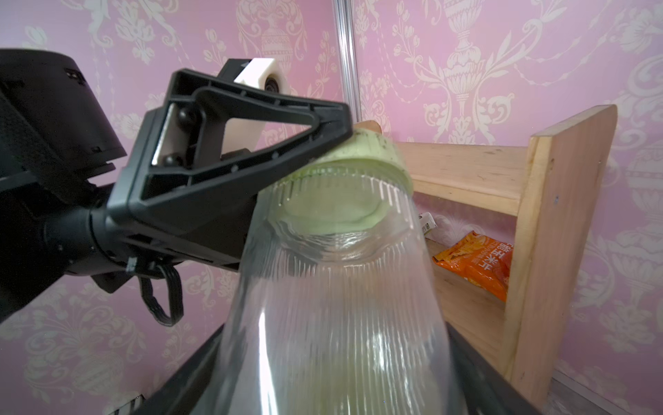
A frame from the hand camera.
Of the spot at pixel column 477, row 264 and the spot at pixel column 212, row 121, nearest the camera position is the spot at pixel column 212, row 121.
Of the spot at pixel column 433, row 41 and the spot at pixel column 543, row 393, nearest the camera position is the spot at pixel column 543, row 393.
Of the spot at pixel column 482, row 264 and the spot at pixel column 163, row 69, nearest the camera position is the spot at pixel column 482, row 264.
The depth of the spot at pixel column 89, row 383 is 489 millimetres.
The spot at pixel column 433, row 41 lies at a distance from the spot at pixel column 477, row 264 of about 421 millimetres.
In the real scene, the spot at pixel column 163, row 69 and the spot at pixel column 543, row 393 are separated by 876 millimetres, point to point.
